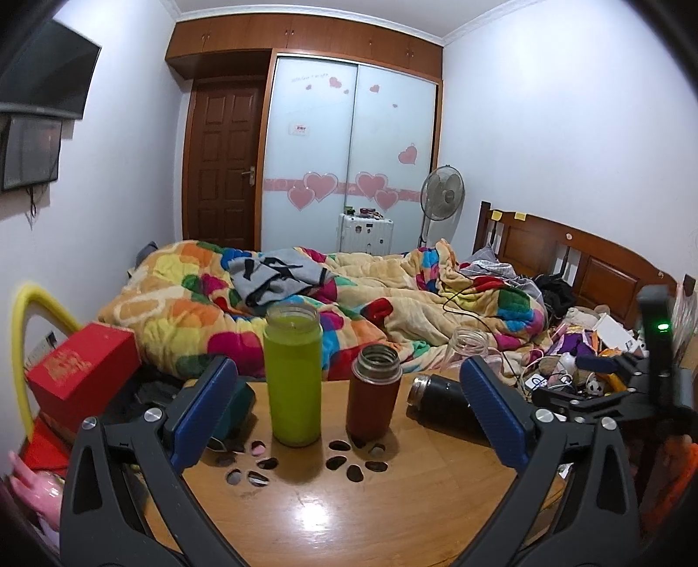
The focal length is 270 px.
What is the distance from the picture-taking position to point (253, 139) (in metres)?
2.304

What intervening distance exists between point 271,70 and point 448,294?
2.111 metres

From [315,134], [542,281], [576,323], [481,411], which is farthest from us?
[315,134]

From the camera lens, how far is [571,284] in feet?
3.335

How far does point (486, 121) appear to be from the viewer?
1.511m

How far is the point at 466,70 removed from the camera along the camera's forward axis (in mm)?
1566

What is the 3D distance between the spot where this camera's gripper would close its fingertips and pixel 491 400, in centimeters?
7.3

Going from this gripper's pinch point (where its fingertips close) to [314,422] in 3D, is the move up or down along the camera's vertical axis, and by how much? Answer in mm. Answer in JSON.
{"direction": "down", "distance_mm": 134}

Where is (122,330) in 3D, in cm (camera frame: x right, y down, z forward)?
(-51.3, 11.0, 43.9)

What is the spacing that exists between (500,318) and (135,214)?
7.836 ft

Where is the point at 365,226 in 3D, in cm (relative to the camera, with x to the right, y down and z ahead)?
(11.4, -38.8, 185.4)

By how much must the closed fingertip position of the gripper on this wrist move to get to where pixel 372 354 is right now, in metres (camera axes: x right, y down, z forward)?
(0.027, 0.047, 0.166)

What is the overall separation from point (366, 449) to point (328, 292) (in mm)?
619

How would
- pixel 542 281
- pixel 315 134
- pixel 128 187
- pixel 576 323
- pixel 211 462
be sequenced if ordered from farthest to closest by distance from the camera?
pixel 315 134, pixel 128 187, pixel 542 281, pixel 576 323, pixel 211 462

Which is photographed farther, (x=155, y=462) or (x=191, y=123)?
(x=191, y=123)

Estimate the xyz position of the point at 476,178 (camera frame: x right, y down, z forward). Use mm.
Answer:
(942, -769, 1724)

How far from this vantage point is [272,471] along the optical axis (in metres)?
0.248

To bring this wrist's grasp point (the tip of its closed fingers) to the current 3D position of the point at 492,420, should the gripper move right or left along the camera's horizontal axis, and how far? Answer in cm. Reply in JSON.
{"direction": "right", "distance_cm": 5.3}

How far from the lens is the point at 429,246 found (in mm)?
2405

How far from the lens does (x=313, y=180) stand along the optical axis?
209.8 centimetres

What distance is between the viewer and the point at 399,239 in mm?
2390

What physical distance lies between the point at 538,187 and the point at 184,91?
3.249 m

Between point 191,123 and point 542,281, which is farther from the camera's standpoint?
point 191,123

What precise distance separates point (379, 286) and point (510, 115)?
1.482 m

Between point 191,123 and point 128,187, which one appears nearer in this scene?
point 128,187

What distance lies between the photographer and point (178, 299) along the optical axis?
593 millimetres

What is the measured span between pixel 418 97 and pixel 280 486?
105.34 inches
